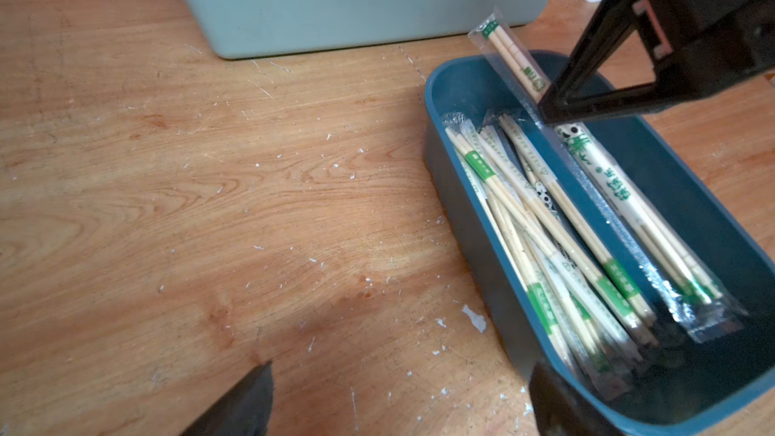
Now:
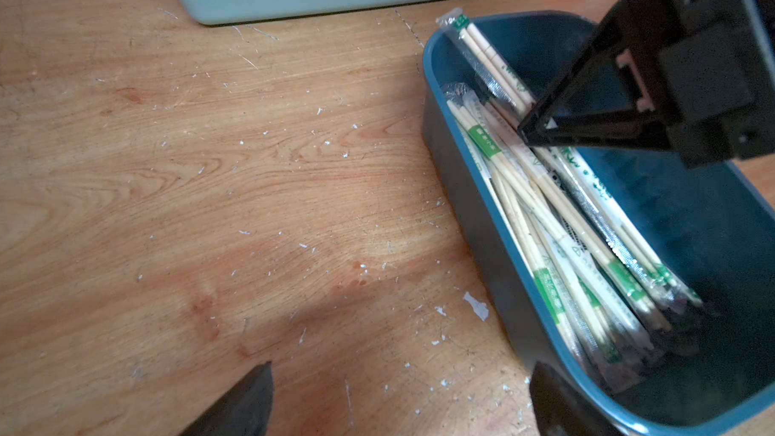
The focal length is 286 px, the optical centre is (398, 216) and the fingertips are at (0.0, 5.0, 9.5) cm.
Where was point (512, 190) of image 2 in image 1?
[506, 211]
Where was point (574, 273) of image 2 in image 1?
[565, 288]
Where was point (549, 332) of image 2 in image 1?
[541, 342]
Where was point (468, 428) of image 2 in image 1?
[468, 435]
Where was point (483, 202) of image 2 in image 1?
[479, 221]
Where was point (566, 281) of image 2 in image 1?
[558, 294]
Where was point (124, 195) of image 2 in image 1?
[148, 212]
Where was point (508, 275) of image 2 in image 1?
[503, 288]
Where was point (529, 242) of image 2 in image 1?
[522, 258]
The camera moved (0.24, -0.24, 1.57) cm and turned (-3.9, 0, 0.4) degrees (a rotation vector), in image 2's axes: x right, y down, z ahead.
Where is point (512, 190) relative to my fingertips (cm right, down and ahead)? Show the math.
Same point in image 1: (506, 211)
Lens distortion: small
Corrected for the turn = (506, 211) rotated by (3.9, 0, -0.4) degrees = (506, 191)
Disparity in x = 506 - 512 = -6 px, too small to triangulate
Depth by eye ≈ 21.4 cm
Right of the camera ≈ 8.6 cm
Down from the camera ≈ -1.8 cm
From the fingertips = (right, down, depth) - fingertips = (8.6, -1.8, 21.4) - (0.0, 5.0, 9.5) = (8.6, -6.8, 11.9) cm
Would closing now pinch that exact spot? no
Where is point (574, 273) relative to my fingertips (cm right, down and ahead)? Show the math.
Same point in image 1: (565, 288)
Lens distortion: small, but non-square pixels can throw off triangulation
Depth by eye ≈ 19.0 cm
Right of the camera ≈ 11.7 cm
Down from the camera ≈ 3.6 cm
From the fingertips = (right, down, depth) - fingertips = (11.7, 3.6, 19.0) - (0.0, 5.0, 9.5) = (11.7, -1.4, 9.5) cm
Would closing now pinch that exact spot? no
